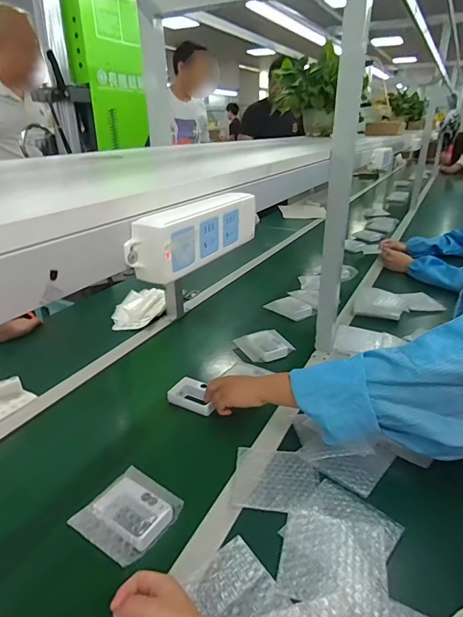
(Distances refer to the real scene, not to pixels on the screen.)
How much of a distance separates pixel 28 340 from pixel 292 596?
847mm

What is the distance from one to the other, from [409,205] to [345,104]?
1953 mm

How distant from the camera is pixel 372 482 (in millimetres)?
589

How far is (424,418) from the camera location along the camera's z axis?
559mm

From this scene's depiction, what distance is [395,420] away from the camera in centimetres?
56.9

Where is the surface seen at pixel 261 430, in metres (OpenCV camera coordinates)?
(0.052, 0.215, 0.692)

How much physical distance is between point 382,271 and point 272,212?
967 mm

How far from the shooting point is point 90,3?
3.691 feet

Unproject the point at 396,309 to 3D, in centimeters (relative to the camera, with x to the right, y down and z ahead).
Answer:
(43.9, 0.3, 104.4)

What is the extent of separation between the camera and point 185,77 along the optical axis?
218.6 cm

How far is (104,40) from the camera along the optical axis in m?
1.194

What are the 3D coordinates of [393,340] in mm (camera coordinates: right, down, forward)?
(377, 74, 916)

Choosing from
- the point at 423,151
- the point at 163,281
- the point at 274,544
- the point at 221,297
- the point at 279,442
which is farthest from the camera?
the point at 423,151

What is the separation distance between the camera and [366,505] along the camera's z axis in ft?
1.814

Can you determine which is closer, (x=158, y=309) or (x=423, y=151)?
(x=158, y=309)

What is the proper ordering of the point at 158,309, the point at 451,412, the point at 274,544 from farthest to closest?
1. the point at 158,309
2. the point at 451,412
3. the point at 274,544

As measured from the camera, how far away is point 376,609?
432mm

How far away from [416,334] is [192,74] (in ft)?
6.293

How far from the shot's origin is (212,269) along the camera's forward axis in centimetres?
134.0

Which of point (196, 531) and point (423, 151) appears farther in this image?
point (423, 151)

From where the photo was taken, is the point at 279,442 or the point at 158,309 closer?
the point at 279,442

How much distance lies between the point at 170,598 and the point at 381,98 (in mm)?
2348

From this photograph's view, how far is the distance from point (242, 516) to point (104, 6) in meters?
1.395
